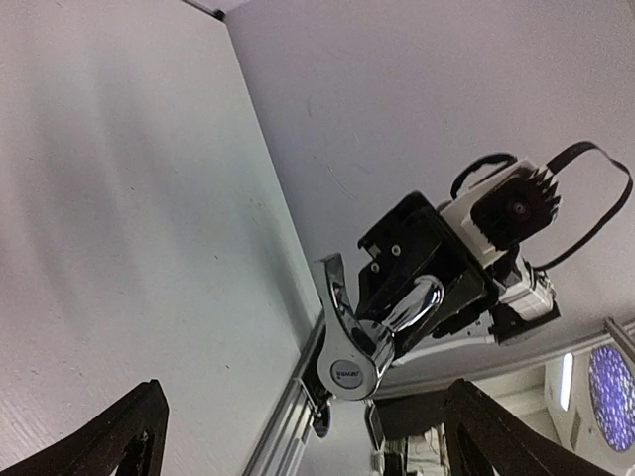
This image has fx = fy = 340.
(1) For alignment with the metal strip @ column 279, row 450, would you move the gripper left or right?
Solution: left
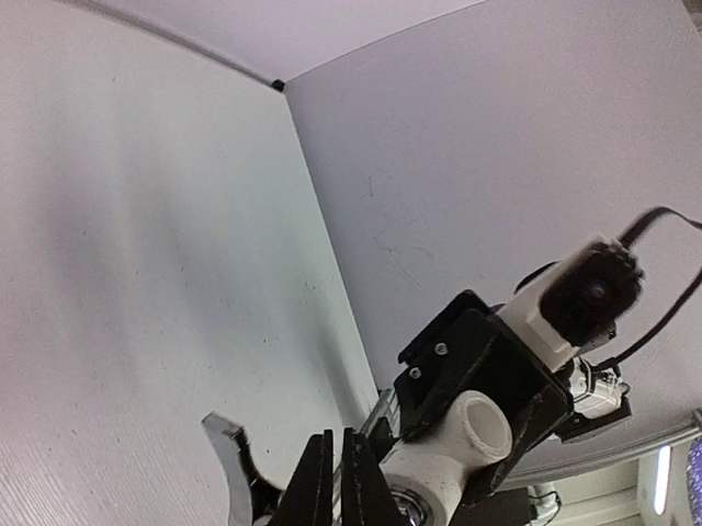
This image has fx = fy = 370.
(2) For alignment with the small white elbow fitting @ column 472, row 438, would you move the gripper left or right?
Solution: right
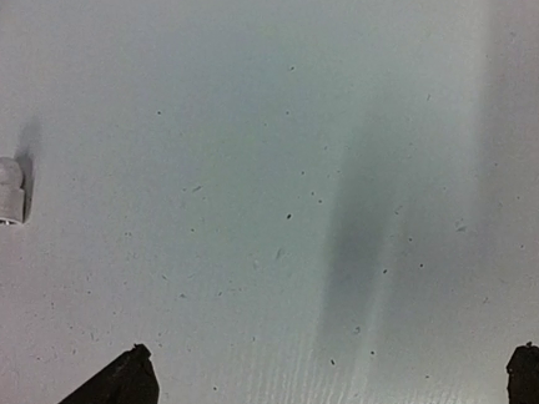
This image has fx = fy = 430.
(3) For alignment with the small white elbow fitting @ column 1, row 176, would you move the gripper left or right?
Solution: left
